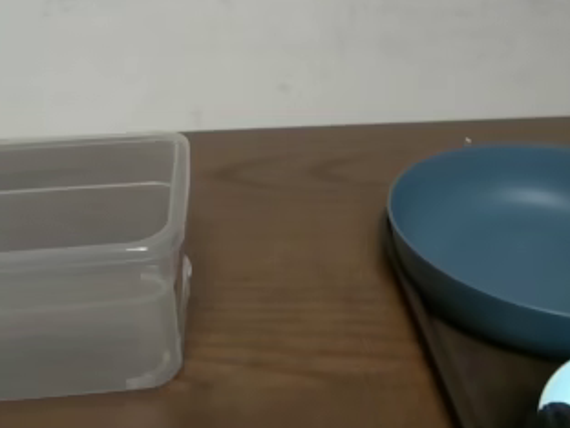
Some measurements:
Q1. From the camera's viewpoint, is the surface at (192, 417) closer in than the surface at (534, 297)?
A1. Yep.

Q2. More than 80cm between the camera and the surface at (448, 258)?
A2. Nope.

Q3. How much distance lies between the surface at (534, 297) and the surface at (528, 242), point to point? Reply in plain English.
A3. They're about 5.7cm apart.

